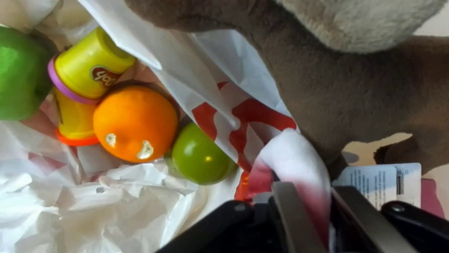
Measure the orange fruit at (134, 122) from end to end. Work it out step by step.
Physical size ~ 7.0 cm
Edge pixels: (120, 158), (149, 88)
Size in pixels = sqrt((149 - 120)**2 + (158 - 88)**2) = 76 px
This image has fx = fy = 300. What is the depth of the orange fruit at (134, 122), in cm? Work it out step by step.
Depth = focal length * physical size / size in pixels = 300 * 7.0 / 76 = 27.6 cm
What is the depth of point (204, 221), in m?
0.11
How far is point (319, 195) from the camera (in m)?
0.13
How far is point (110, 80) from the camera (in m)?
0.25
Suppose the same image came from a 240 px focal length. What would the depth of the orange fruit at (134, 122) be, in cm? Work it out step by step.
Depth = focal length * physical size / size in pixels = 240 * 7.0 / 76 = 22.1 cm
